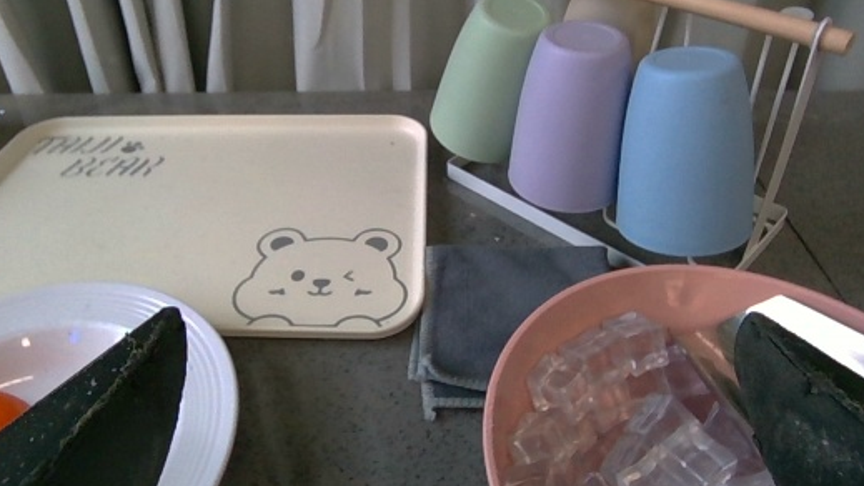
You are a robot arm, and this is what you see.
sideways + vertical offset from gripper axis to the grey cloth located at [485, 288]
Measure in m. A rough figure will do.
0.04 meters to the right and 0.20 meters down
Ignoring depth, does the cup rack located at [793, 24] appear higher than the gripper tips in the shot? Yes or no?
yes
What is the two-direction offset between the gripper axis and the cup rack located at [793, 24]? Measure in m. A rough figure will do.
0.21 meters to the right and 0.04 meters down
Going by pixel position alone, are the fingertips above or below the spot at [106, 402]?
above
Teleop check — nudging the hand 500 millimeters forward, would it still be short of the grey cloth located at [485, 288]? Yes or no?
no
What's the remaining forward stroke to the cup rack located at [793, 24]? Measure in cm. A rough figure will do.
29 centimeters
